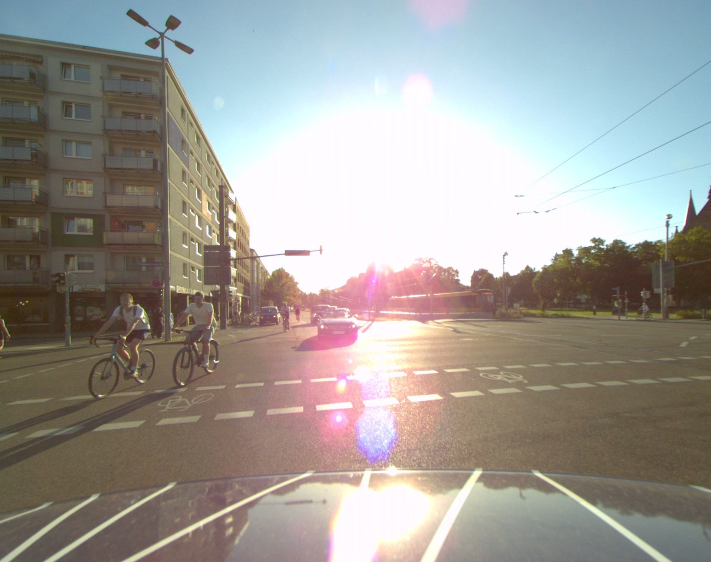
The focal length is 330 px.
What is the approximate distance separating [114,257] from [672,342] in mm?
33469

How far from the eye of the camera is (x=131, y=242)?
24971 mm

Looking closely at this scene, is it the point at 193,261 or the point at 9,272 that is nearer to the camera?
the point at 9,272

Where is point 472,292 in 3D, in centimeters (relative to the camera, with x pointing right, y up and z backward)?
(1456, -154, -3965)

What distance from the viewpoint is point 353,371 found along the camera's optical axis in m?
7.75

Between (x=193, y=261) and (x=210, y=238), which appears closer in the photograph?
(x=193, y=261)

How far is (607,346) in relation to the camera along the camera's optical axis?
10.9 meters

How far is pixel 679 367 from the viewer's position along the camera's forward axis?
7.36 metres

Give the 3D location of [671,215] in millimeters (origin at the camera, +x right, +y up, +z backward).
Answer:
(38499, 7853, -38775)

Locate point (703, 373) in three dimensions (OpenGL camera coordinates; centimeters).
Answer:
(771, -204, -675)

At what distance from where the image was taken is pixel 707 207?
73.5 meters

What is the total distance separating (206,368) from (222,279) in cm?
2108

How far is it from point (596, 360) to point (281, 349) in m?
9.95

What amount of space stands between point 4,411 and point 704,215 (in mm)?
112467

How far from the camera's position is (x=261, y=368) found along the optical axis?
844 cm

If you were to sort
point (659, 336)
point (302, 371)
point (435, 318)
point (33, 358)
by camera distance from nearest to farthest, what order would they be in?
point (302, 371)
point (33, 358)
point (659, 336)
point (435, 318)

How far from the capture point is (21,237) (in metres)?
23.6

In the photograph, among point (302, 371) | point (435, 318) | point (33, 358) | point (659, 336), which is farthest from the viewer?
point (435, 318)

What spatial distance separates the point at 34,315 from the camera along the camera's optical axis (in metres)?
26.9

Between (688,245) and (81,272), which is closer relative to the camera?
(81,272)

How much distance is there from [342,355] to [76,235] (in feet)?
83.8

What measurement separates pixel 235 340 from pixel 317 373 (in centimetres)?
998

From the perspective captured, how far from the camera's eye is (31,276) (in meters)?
23.5
